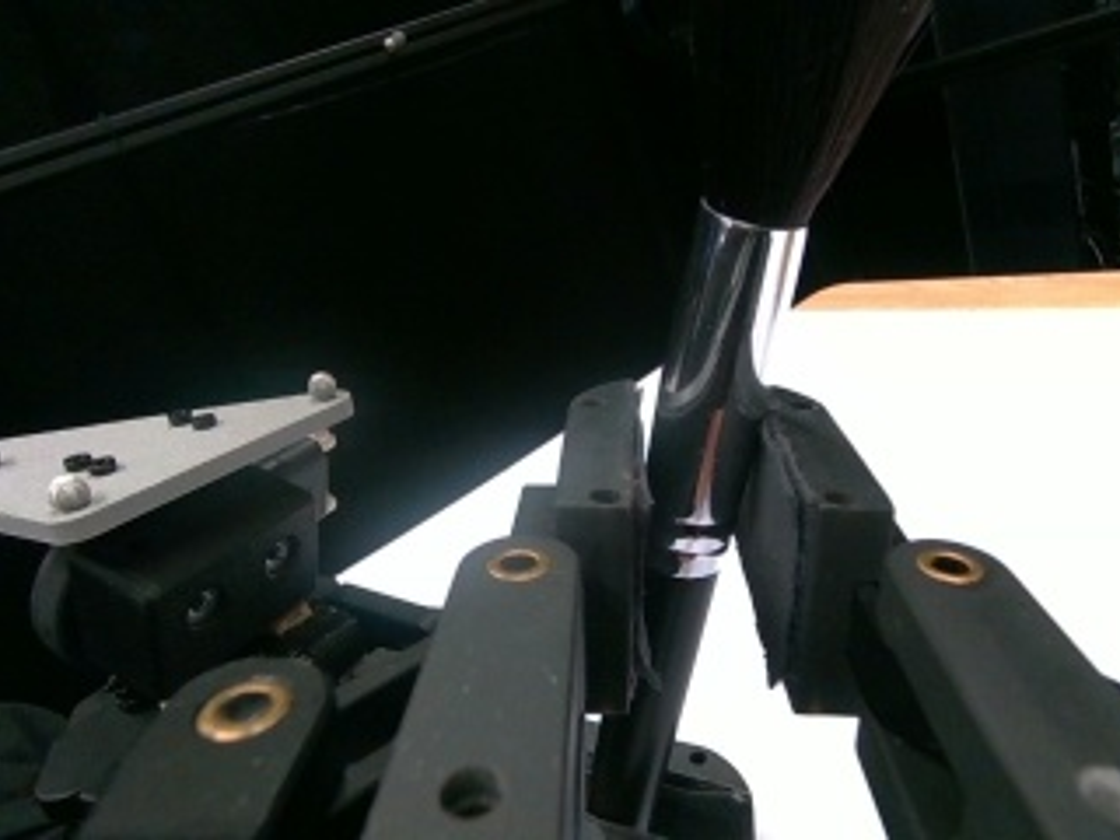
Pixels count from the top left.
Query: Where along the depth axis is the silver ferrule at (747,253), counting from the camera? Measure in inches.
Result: 3.2 in
